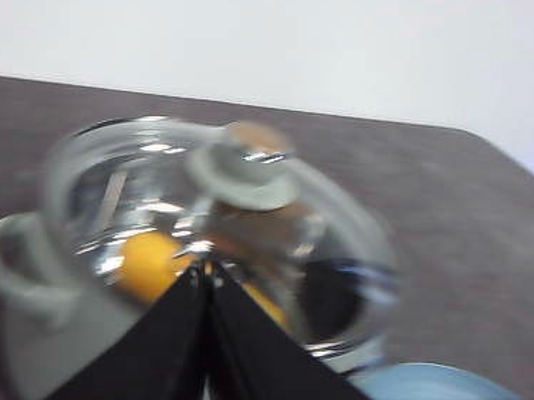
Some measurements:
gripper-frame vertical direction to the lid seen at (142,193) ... down
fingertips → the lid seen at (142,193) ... 34.0 cm
